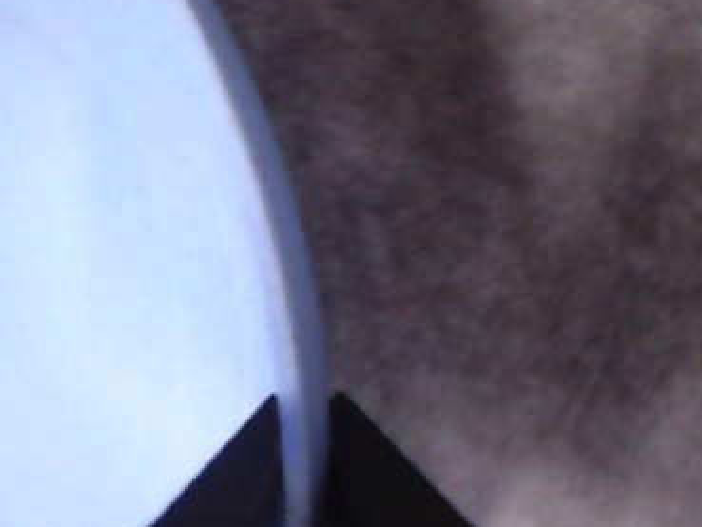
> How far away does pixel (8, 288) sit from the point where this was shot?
0.159 m
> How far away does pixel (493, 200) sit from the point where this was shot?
0.118 m
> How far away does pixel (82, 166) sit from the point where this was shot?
0.140 m
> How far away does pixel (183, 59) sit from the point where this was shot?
0.125 m
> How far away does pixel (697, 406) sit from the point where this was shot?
0.111 m
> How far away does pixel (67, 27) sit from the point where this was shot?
0.134 m
